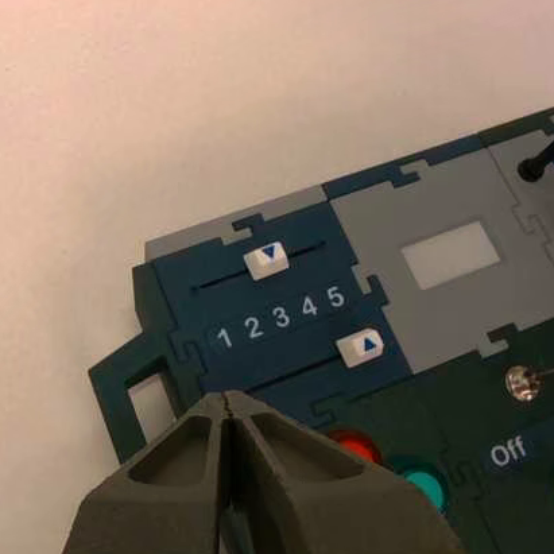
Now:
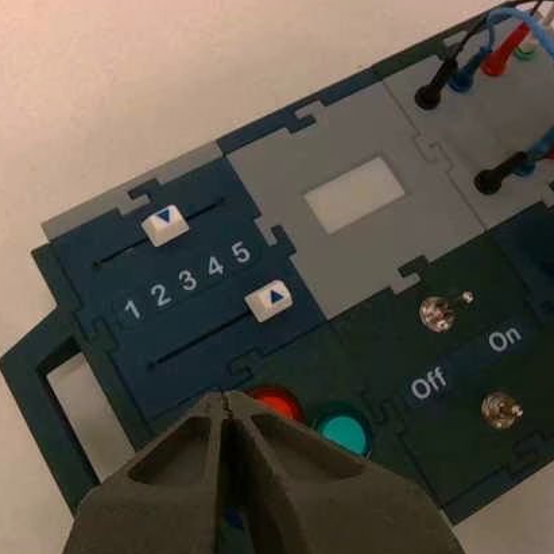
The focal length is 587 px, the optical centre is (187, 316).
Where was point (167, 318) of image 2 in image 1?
[258, 351]
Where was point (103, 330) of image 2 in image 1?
[193, 354]
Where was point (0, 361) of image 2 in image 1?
[92, 370]
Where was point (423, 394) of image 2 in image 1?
[502, 461]
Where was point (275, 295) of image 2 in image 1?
[368, 343]
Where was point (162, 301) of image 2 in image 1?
[254, 334]
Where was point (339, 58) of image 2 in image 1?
[432, 119]
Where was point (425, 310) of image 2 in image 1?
[511, 378]
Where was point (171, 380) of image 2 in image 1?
hidden
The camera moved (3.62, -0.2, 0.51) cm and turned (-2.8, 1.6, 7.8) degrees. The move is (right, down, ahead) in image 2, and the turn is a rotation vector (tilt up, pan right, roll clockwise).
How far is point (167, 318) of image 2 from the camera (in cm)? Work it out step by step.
In image 1: (258, 351)
Lens distortion: small
Without the rotation = (258, 351) rotated by (2.8, -1.6, -7.8) degrees = (244, 313)
Shift in x = 244 - 167 = 77 px
Pixels from centre = 244 - 187 = 57 px
Depth = (focal length × move right - pixels from centre × move ahead) / shift = (587 × 3.62 - 57 × 0.51) / 77 = (2124.94 - 29.07) / 77 = 2095.87 / 77 = 27.2 cm
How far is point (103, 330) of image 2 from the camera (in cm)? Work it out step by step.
In image 1: (193, 354)
Lens distortion: small
Without the rotation = (193, 354) rotated by (2.8, -1.6, -7.8) degrees = (180, 325)
Shift in x = 180 - 103 = 77 px
Pixels from centre = 180 - 187 = -7 px
Depth = (focal length × move right - pixels from centre × move ahead) / shift = (587 × 3.62 - (-7) × 0.51) / 77 = (2124.94 - (-3.57)) / 77 = 2128.51 / 77 = 27.6 cm
